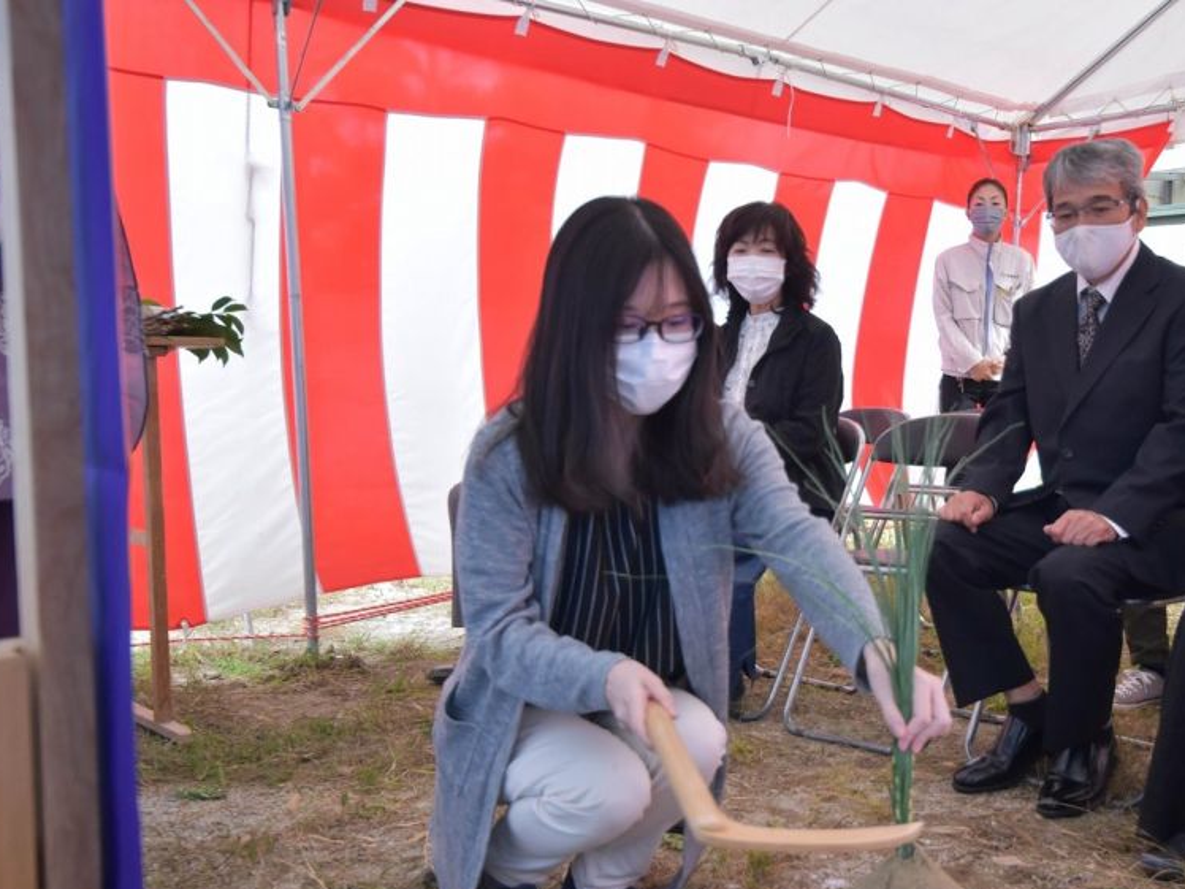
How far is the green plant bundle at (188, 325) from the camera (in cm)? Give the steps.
Edge pixels: (143, 333), (245, 327)
Physical size ≈ 27.7 cm
Size in the image = √((245 - 143)² + (333 - 327)²) = 102 px
Focal length ≈ 1270 px
Depth = focal length × physical size / size in the image = 1270 × 27.7 / 102 = 344.9 cm
